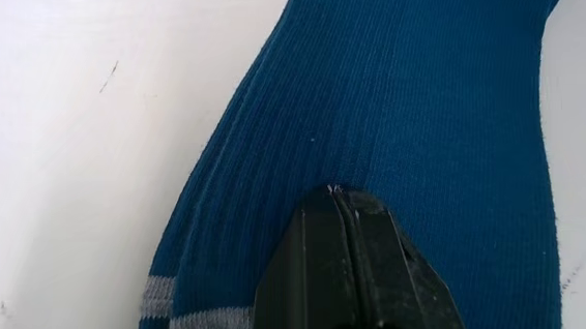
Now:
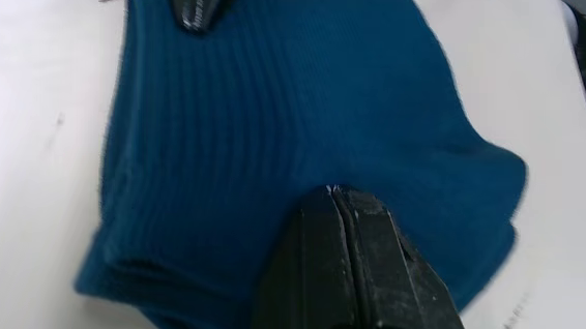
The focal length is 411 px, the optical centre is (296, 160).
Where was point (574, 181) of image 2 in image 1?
out of view
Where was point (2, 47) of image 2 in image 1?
[71, 3]
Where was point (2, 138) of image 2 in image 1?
[62, 79]
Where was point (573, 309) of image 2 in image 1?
out of view
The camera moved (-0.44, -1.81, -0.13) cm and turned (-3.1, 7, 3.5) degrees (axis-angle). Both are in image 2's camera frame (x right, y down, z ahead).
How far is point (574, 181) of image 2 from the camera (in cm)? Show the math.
Same point in image 1: out of view, so can't triangulate
Depth ≈ 12.3 cm
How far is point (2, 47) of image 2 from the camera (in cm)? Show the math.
Same point in image 1: (71, 3)
Lens distortion: small
Corrected for the turn = (71, 3) rotated by (3.1, -7, -3.5) degrees = (-17, -20)
Parallax in y = -20 − 47 = -67 px
Pixels from centre = -20 − 160 = -180 px
Depth = (focal length × move down − pixels from centre × move ahead) ÷ parallax = (411 × (-1.81) − (-180) × (-0.13)) ÷ (-67) = (-743.91 − 23.4) ÷ (-67) = -767.31 ÷ (-67) = 11.5 cm
